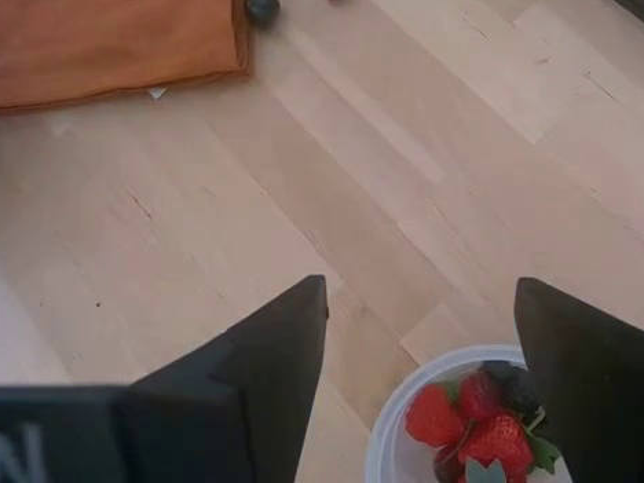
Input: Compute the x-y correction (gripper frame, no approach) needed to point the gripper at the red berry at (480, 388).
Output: Right: 3.6 cm, then down: 8.5 cm.
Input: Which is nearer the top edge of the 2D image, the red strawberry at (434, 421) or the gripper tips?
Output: The gripper tips.
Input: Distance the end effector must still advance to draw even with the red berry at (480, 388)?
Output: 7.3 cm.
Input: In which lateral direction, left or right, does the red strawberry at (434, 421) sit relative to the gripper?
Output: Right.
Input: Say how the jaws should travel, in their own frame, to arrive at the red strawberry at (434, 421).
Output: Right: 1.4 cm, then down: 10.1 cm, then forward: 6.8 cm.
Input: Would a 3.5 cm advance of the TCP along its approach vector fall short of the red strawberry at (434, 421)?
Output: Yes.
